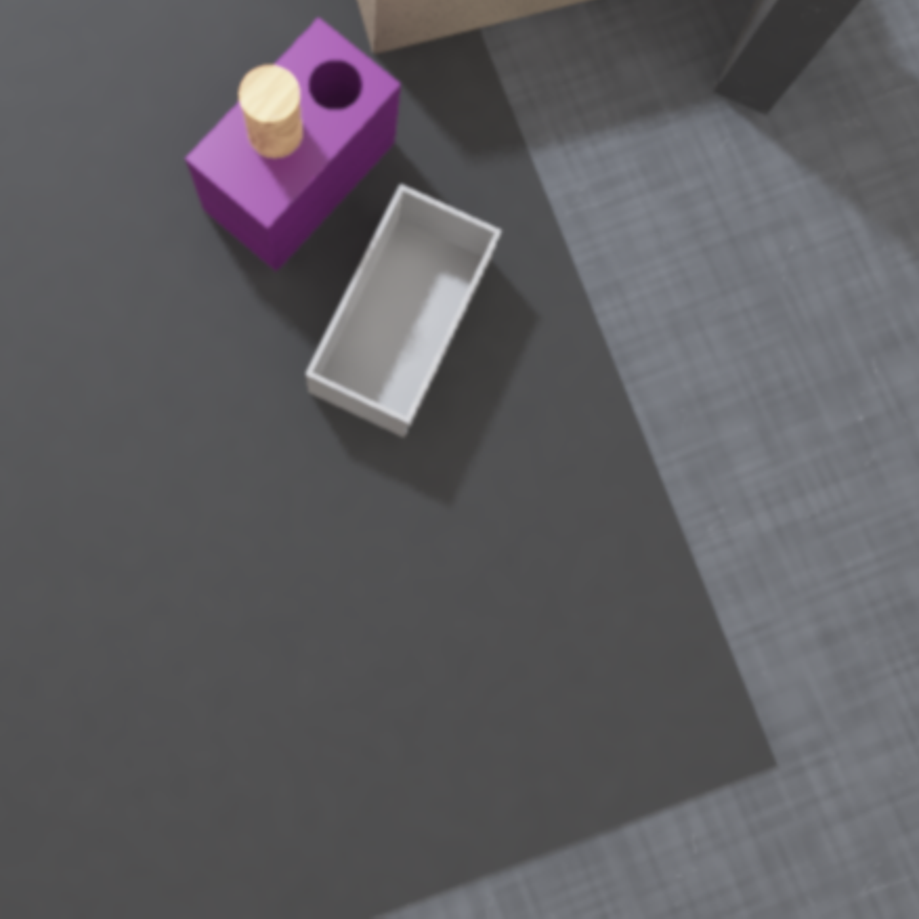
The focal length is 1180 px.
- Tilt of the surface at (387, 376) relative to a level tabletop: 0°
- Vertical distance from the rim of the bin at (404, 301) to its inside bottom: 3.9 cm
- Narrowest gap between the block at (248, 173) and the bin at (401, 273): 2.6 cm
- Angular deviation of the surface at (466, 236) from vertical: 0°
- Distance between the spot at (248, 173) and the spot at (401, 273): 9.8 cm
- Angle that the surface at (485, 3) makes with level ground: 90°
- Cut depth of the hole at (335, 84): 3.7 cm
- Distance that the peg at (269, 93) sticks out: 3.8 cm
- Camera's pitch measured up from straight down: 10°
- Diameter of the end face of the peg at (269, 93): 2.5 cm
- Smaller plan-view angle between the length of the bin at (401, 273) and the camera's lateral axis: 65°
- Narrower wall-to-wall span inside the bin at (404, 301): 4.7 cm
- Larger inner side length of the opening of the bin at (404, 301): 9.6 cm
